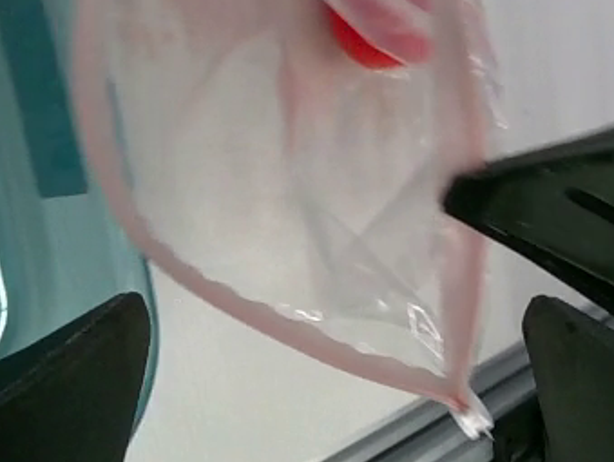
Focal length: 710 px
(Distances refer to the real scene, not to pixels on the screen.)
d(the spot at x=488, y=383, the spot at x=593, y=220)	39 centimeters.
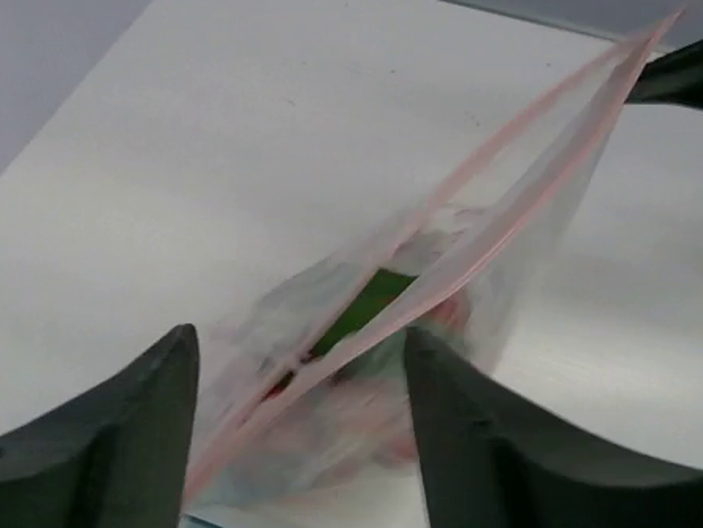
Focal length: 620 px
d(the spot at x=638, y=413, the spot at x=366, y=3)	53 centimeters.
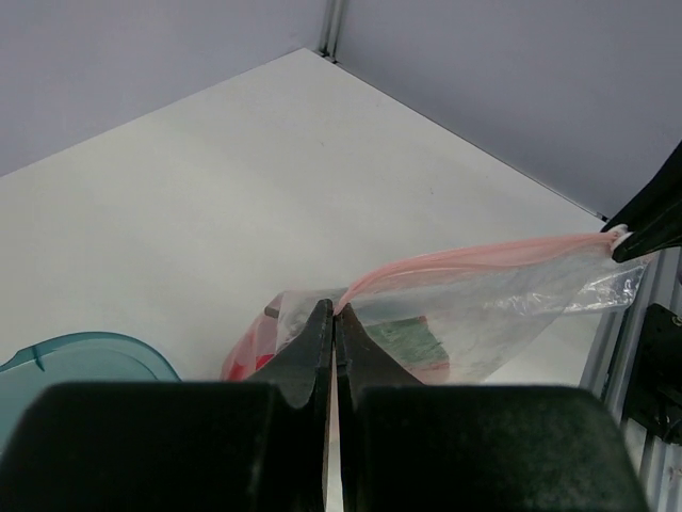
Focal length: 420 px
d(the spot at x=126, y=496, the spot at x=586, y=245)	26 centimeters.
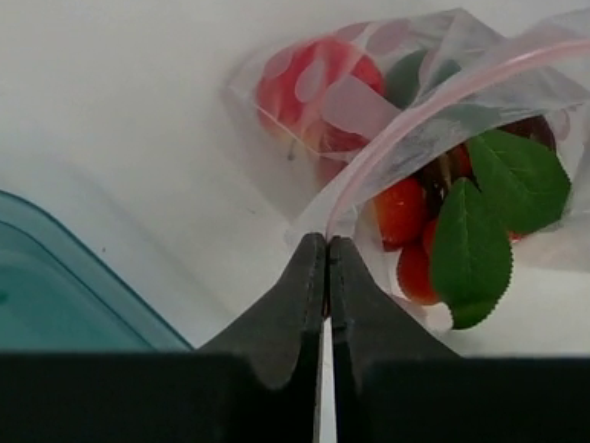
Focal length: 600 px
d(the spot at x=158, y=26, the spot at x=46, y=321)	21 centimeters.
